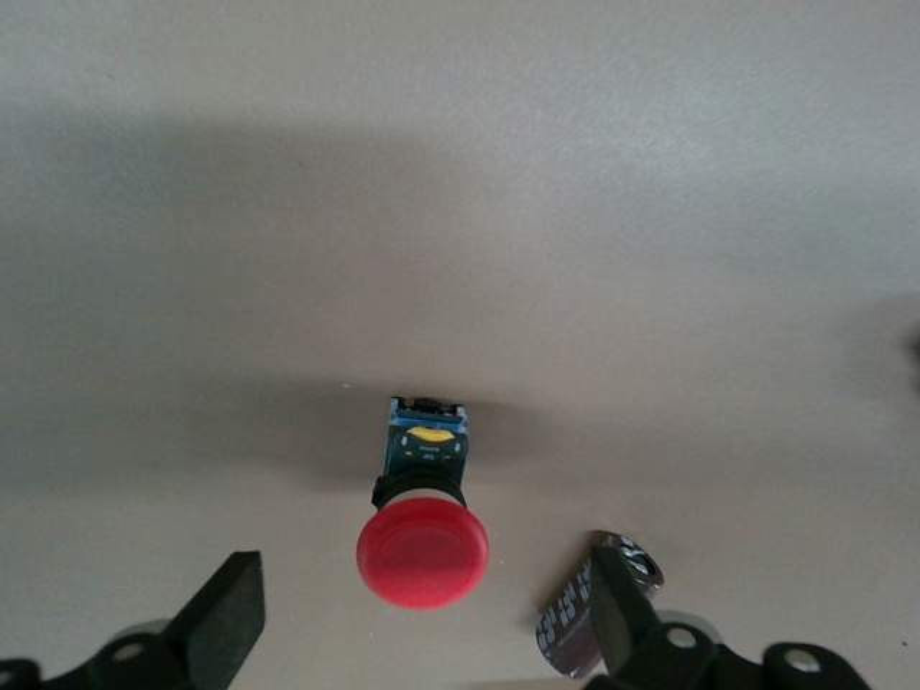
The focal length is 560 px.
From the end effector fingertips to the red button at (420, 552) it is 1.3 cm.
